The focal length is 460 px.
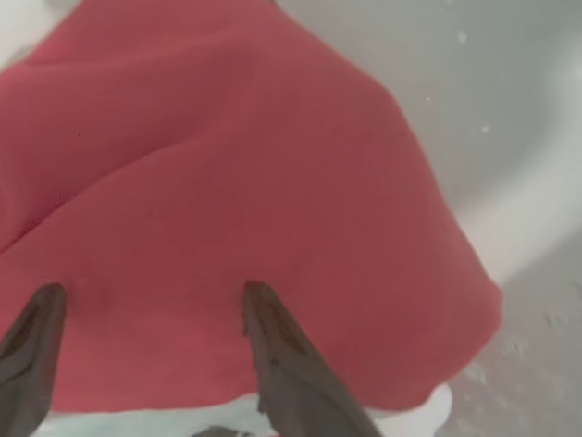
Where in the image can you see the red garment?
[181, 154]

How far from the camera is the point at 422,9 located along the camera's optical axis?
13.5 cm

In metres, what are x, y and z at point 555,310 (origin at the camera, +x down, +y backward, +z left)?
(0.030, -0.168, -0.083)

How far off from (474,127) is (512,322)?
0.068 metres

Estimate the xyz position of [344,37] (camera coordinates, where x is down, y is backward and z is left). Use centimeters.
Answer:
(-5.2, -14.0, -1.4)

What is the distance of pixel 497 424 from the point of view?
155mm

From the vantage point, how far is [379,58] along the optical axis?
0.468 feet

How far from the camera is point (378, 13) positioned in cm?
13.6

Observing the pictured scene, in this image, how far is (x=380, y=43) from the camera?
140 mm

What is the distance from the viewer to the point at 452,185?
16.2 cm

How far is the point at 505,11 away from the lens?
0.449 ft

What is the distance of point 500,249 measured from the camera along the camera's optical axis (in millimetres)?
174
